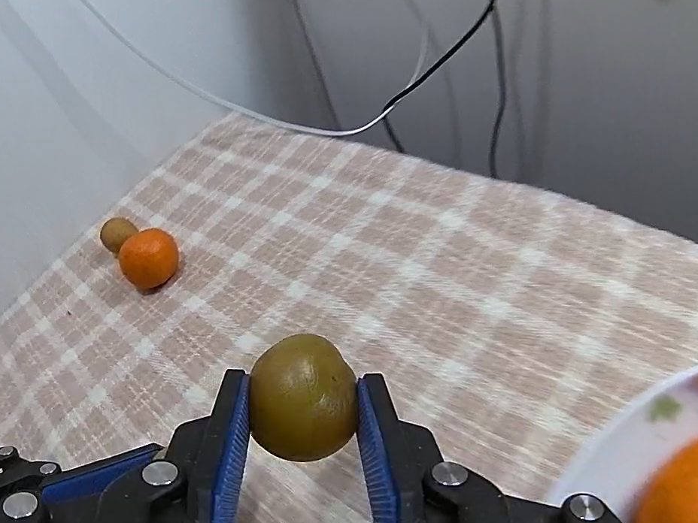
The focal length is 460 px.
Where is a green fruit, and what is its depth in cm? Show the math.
Position in the image: (301, 385)
Edges: (303, 334), (303, 461)
Size in the image = 461 - 334 = 127 px
Physical size ~ 3.3 cm
Distance = focal length * physical size / size in the image = 460 * 3.3 / 127 = 12.0 cm
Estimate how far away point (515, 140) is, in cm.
38.8
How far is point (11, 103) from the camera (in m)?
0.282
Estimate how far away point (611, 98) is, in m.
0.286
